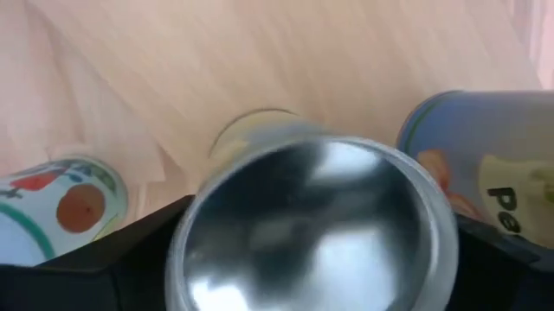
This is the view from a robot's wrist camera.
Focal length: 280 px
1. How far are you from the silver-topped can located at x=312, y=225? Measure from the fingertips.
36 mm.
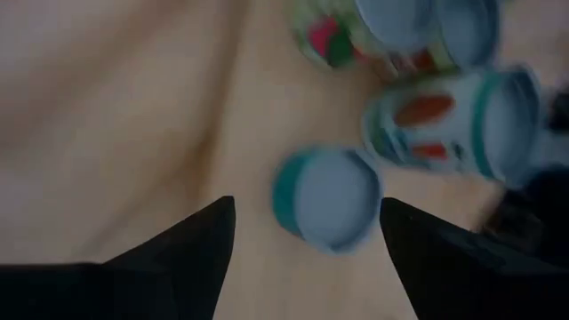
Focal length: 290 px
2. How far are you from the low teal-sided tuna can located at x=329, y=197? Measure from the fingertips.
76 mm.
